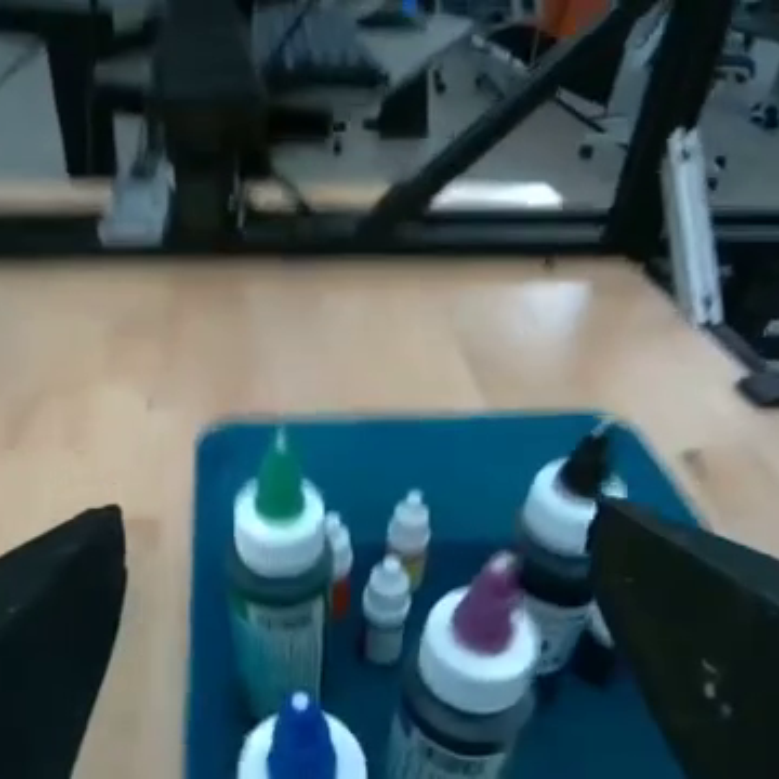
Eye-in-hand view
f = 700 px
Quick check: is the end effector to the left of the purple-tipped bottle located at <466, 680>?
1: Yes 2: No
1
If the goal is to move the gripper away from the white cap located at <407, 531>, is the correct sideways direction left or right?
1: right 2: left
2
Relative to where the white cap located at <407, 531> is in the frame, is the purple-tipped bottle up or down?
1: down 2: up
1
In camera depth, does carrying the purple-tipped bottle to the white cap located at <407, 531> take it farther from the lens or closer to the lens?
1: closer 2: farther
2
